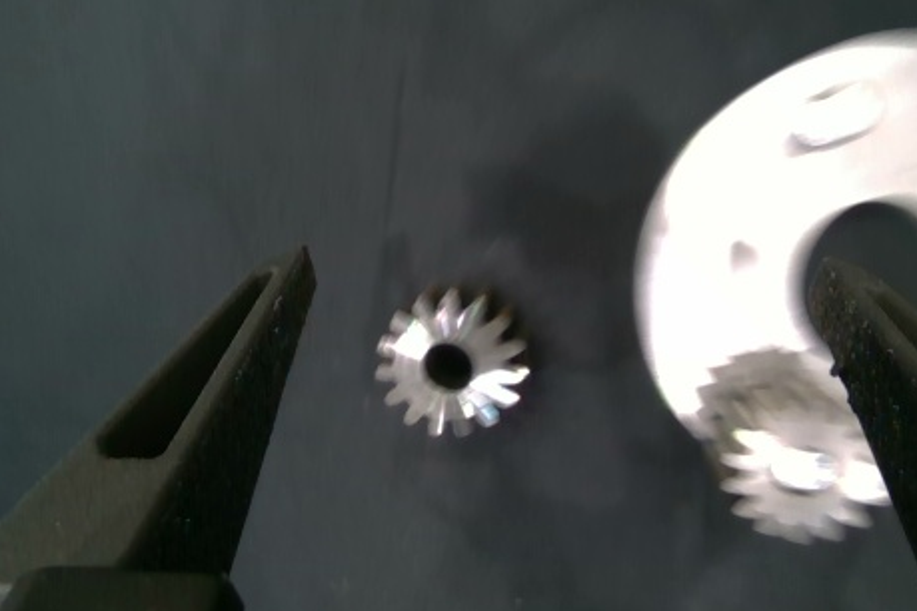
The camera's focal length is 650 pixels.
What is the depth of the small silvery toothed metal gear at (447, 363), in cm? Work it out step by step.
Actual size ≈ 4.2 cm
Opposite edges: (376, 374), (522, 353)
Size in the image = sqrt((522 - 376)^2 + (374 - 353)^2) = 148 px
Depth = focal length * actual size / size in the image = 650 * 4.2 / 148 = 18.4 cm
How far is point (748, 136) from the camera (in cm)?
18.8
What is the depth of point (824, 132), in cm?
18.6
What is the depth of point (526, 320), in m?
0.206
